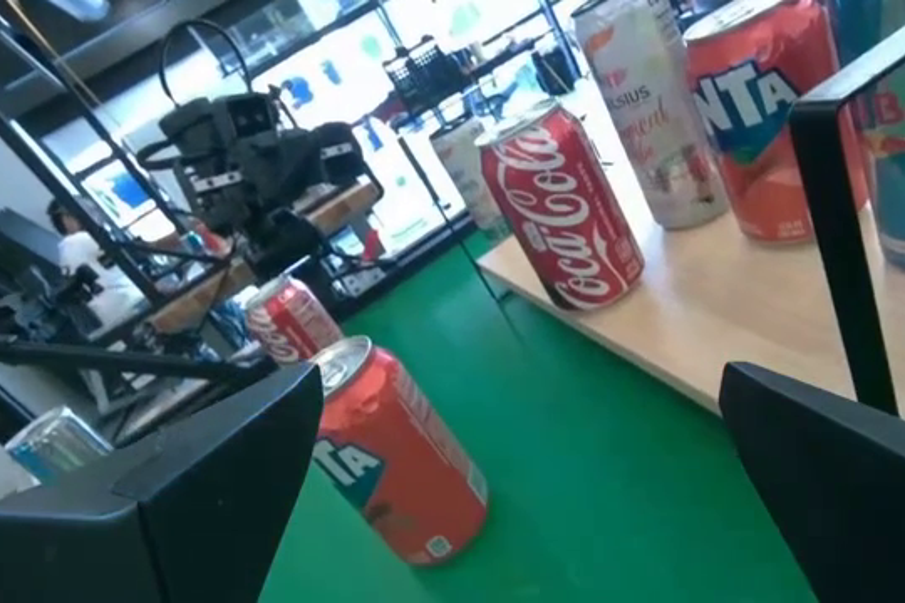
**So in this frame, is the gripper off to the right or the left of the white can located at [625, 27]?**
left

**which way vertically in the image should the gripper go to back away from the red Coca-Cola can located at [543, 173], down or up?**
down

**In the image, does the red Coca-Cola can located at [543, 173] appear to the left of the gripper?**
no

**Is the white can located at [625, 27] down or up from the red Coca-Cola can located at [543, 173] as it appears in the image?**
up

